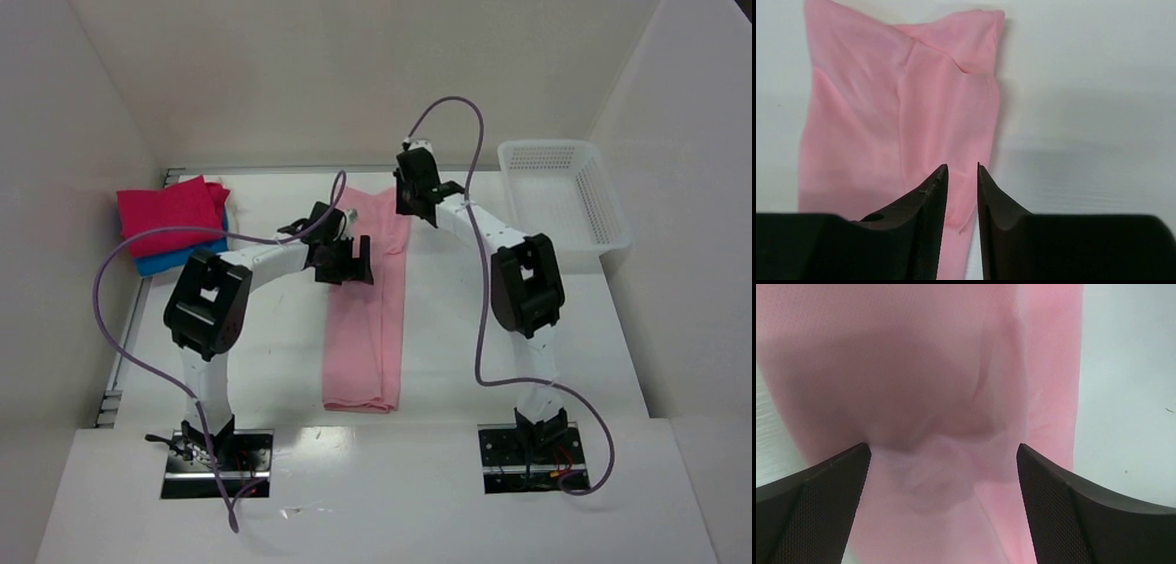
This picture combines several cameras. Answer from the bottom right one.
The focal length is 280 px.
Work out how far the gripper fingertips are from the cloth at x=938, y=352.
5.1 cm
